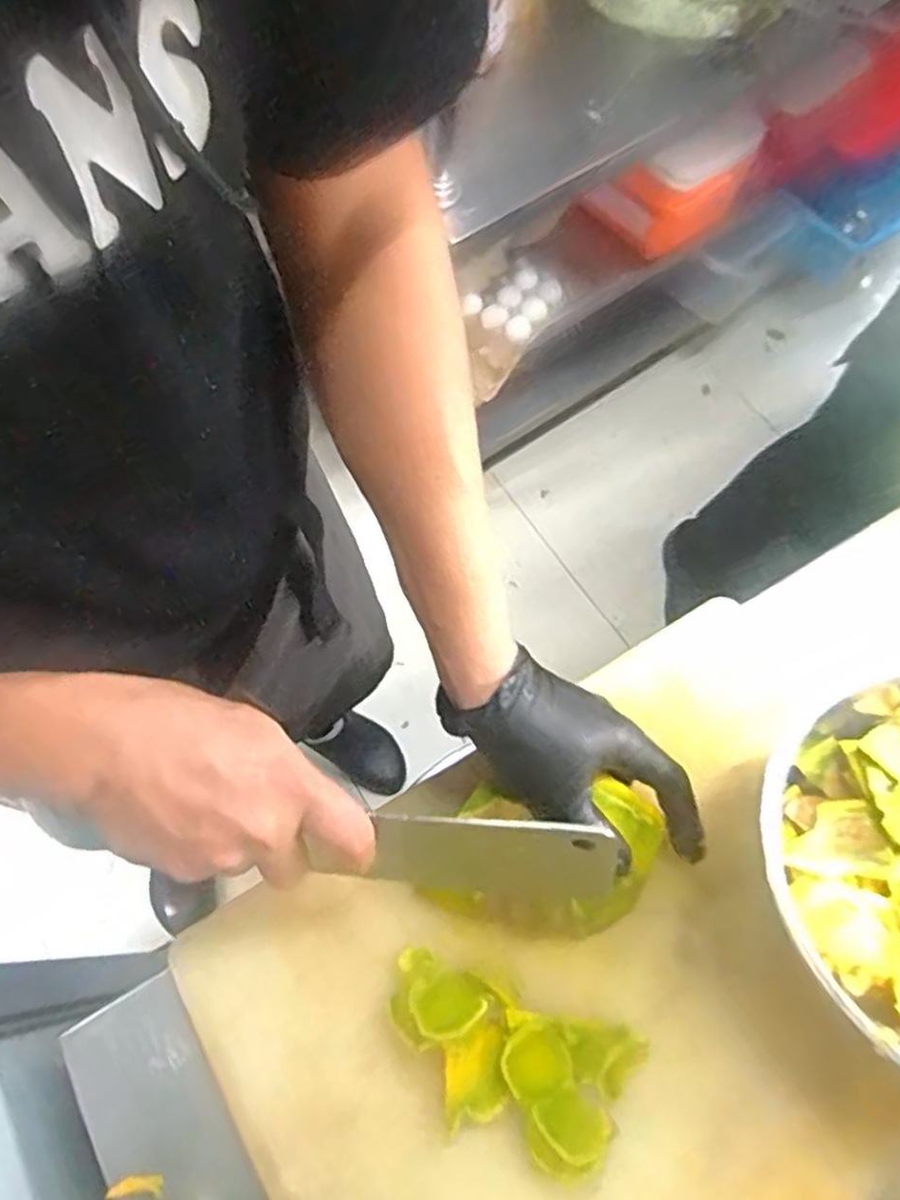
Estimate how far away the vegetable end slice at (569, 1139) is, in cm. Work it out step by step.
Edge pixels: (569, 1087), (569, 1180)
Real size: about 5.0 cm
Size in the image = 1180 - 1087 = 93 px
Focal length: about 740 px
Distance = focal length * real size / size in the image = 740 * 5.0 / 93 = 39.8 cm
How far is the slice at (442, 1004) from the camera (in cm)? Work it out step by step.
Edge pixels: (390, 1000), (493, 1000)
Real size: about 6.0 cm
Size in the image = 493 - 390 = 103 px
Distance = focal length * real size / size in the image = 740 * 6.0 / 103 = 43.1 cm
